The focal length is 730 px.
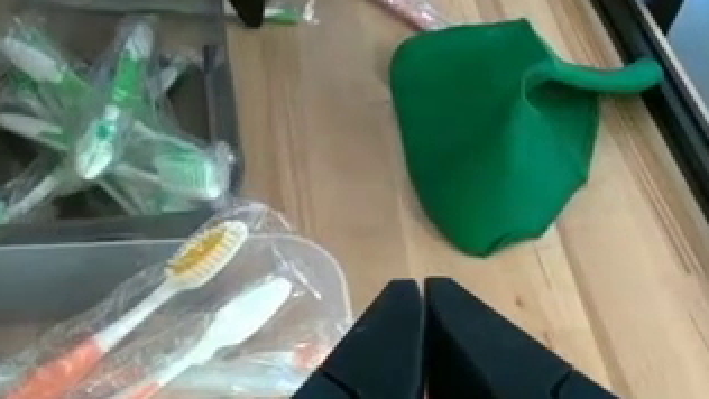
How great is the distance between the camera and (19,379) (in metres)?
0.254

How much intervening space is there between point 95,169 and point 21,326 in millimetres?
72

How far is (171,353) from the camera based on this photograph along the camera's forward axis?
242mm

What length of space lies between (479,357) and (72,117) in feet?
1.037

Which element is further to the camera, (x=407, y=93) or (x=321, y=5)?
(x=321, y=5)

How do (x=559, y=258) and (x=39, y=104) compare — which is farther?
(x=559, y=258)

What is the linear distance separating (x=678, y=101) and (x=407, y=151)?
7.31 inches

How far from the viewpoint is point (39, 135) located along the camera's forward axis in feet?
1.160

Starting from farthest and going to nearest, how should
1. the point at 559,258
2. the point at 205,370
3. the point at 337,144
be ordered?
1. the point at 337,144
2. the point at 559,258
3. the point at 205,370

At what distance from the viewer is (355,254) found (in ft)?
1.250

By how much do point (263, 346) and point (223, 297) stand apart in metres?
0.024

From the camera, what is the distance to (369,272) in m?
0.375

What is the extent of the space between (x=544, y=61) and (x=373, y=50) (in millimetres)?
125

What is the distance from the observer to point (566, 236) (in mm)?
405

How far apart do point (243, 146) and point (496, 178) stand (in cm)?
14.4

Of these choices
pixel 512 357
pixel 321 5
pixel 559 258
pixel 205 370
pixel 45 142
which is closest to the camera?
pixel 512 357

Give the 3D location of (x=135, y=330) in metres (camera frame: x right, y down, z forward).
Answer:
(-0.076, 0.045, 0.254)

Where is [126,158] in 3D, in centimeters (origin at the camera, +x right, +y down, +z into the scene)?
(-10.0, -1.8, 32.1)

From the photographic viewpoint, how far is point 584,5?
553 mm

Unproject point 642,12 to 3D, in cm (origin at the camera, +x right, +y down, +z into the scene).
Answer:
(21.2, -13.7, 52.6)

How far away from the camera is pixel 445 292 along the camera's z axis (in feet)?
0.320

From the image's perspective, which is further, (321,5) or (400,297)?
(321,5)

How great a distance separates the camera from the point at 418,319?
8.8cm
